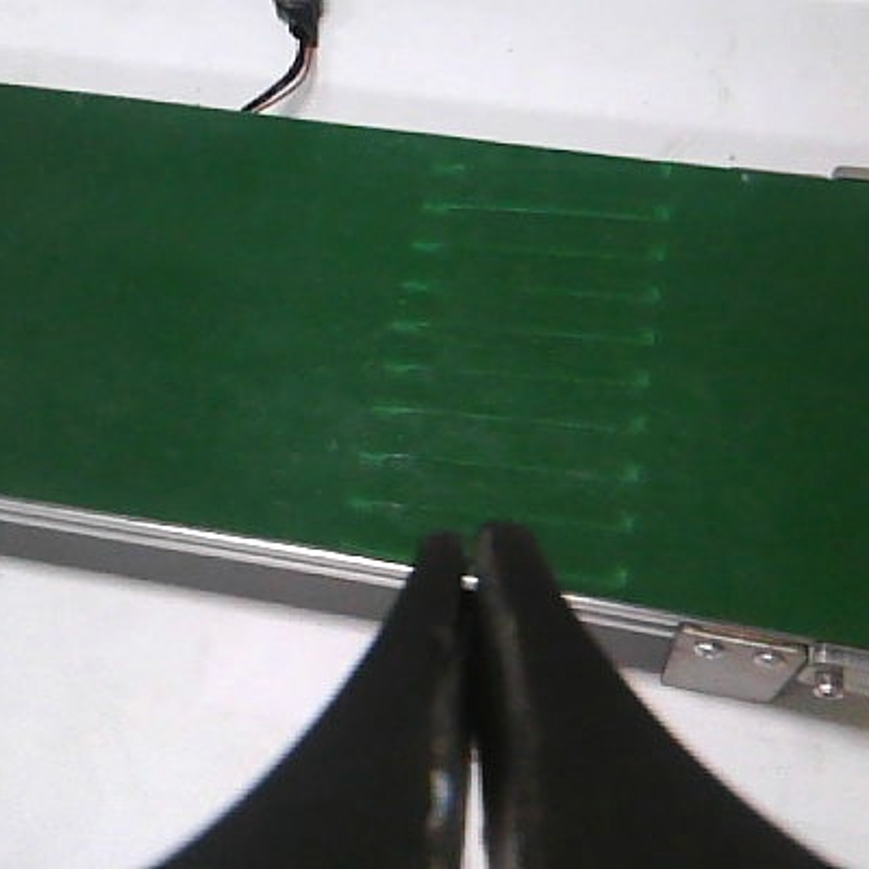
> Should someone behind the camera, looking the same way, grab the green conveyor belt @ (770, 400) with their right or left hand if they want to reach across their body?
Left
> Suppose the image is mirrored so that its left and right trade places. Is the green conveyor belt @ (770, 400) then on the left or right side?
Left
